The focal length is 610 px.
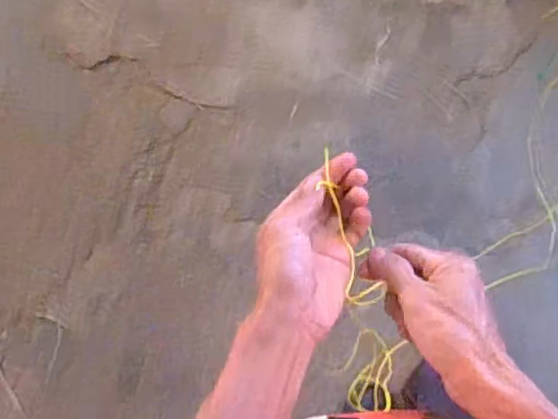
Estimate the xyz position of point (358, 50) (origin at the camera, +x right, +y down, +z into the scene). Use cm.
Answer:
(17.6, -35.5, 133.8)

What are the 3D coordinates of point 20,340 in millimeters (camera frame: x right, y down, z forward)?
(-533, 265, 1263)

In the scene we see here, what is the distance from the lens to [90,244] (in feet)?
4.233

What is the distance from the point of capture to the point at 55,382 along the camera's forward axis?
1.263 m

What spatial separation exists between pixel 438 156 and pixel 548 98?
24.5 cm

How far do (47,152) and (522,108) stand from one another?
1016 mm

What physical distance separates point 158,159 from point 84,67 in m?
0.267

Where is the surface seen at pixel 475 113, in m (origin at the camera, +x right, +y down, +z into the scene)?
(0.407, -0.203, 1.283)

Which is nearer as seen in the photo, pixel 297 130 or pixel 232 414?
pixel 232 414

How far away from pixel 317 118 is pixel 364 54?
0.177 metres

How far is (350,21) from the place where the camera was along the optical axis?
52.71 inches

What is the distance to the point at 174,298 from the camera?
4.372 feet

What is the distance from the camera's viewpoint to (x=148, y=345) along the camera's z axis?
1.312m

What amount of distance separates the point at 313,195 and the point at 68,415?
41.15 inches

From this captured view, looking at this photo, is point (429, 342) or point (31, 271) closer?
point (429, 342)

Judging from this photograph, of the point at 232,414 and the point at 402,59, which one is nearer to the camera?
the point at 232,414

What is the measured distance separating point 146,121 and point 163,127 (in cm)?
3.9

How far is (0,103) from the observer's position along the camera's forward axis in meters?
1.355

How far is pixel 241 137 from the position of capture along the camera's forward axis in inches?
53.44

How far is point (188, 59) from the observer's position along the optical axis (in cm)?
137.6

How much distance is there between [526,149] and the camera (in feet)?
4.052
